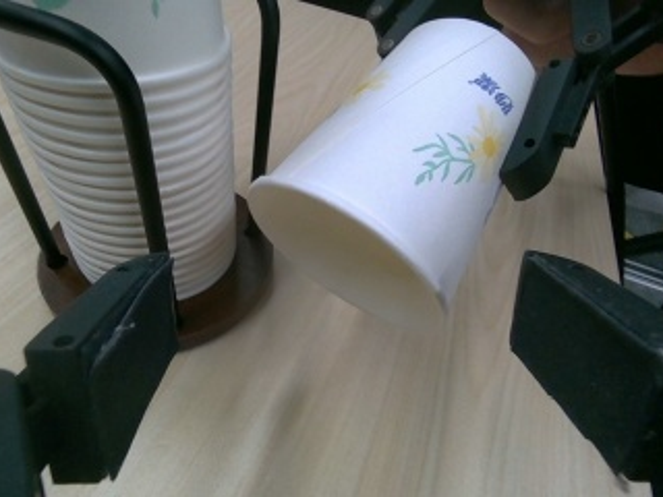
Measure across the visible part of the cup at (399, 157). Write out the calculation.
Actual size ≈ 5.4 cm
Opposite edges: (324, 124), (495, 199)
Size in the image = √((495 - 324)² + (199 - 124)²) = 187 px
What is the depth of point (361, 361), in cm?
20.1
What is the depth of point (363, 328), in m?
0.213
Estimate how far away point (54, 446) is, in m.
0.065
